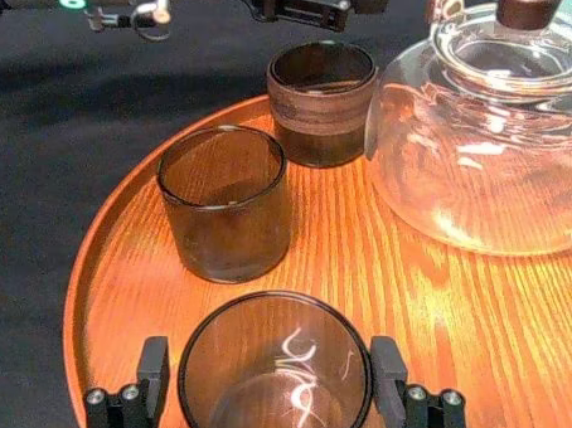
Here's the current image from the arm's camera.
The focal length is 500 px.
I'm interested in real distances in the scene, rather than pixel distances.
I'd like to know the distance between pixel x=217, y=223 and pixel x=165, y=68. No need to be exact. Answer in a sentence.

Measured in 3D, the distance from pixel x=217, y=223 to pixel x=165, y=68 is 27 centimeters.

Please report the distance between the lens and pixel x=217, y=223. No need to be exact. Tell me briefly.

By my estimate, pixel x=217, y=223 is 24 centimeters from the camera.

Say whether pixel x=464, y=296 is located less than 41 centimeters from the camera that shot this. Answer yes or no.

Yes

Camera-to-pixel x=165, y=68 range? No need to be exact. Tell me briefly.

Along the camera's viewing axis, pixel x=165, y=68 is 46 centimeters out.

